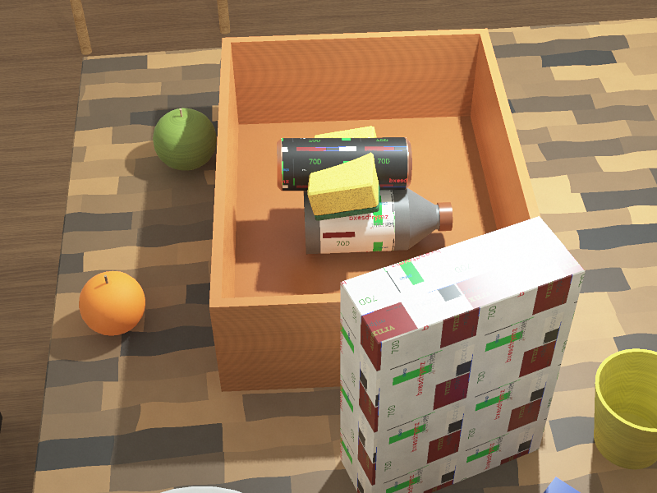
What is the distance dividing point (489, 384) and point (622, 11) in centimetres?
228.4

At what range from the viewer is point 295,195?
1.10m

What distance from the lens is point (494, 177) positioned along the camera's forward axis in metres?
1.06

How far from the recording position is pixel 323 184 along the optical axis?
957 millimetres

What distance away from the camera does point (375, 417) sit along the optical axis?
0.72 m

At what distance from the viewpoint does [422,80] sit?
1156 mm

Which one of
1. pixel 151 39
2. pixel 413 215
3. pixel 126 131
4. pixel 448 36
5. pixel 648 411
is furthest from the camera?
pixel 151 39

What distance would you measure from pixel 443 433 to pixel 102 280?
14.32 inches

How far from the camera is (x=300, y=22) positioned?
9.073 ft

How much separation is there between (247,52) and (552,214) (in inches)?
15.15

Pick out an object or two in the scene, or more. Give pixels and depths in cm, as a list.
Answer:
- box [453,358]: 71.4 cm
- bottle [379,228]: 99.6 cm

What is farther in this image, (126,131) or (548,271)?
(126,131)

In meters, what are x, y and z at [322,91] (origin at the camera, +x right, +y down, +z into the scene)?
(-0.007, -0.182, 1.161)

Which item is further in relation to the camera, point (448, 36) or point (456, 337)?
point (448, 36)

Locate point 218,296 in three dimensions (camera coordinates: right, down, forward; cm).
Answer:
(-9.4, 4.2, 84.4)

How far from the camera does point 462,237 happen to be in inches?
41.49

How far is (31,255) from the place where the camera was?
2145mm

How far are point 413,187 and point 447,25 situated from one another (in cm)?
174.3
